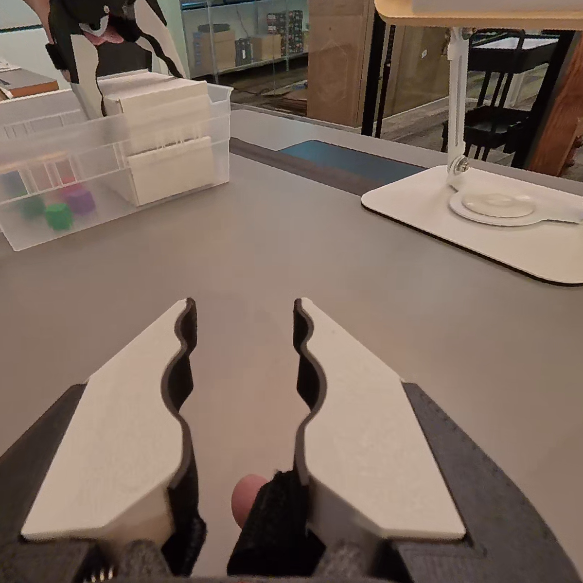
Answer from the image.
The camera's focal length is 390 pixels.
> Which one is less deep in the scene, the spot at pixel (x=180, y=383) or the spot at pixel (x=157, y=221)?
spot at pixel (x=180, y=383)
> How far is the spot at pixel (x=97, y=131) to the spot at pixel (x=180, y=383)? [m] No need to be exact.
0.37
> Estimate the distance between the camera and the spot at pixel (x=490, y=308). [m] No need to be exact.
0.30
